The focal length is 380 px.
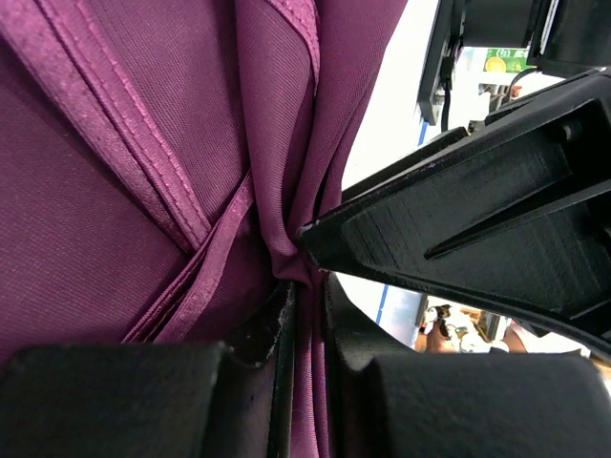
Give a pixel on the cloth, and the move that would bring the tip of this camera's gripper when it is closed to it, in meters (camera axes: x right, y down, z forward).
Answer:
[287, 259], offset (-0.006, -0.009, -0.022)

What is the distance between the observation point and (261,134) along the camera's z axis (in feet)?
0.35

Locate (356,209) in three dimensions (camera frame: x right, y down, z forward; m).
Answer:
(0.013, -0.006, 0.104)

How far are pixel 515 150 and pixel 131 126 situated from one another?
93 millimetres

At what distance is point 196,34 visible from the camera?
0.270ft

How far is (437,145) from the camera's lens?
0.15 meters

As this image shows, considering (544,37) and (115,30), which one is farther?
(544,37)

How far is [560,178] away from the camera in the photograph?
0.10m

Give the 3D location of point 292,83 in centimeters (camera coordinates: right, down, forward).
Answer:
(-0.5, -4.3, 10.9)

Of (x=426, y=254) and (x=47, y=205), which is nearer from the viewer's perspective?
(x=47, y=205)

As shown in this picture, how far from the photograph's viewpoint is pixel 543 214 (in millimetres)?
94

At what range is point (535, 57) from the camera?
11.91 inches

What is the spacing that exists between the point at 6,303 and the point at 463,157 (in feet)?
0.33

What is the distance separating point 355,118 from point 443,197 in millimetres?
40

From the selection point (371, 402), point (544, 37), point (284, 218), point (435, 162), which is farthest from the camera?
point (544, 37)

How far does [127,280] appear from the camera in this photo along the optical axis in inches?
3.22

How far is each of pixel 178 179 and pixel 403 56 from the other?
21.3cm

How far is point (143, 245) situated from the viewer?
0.08 metres
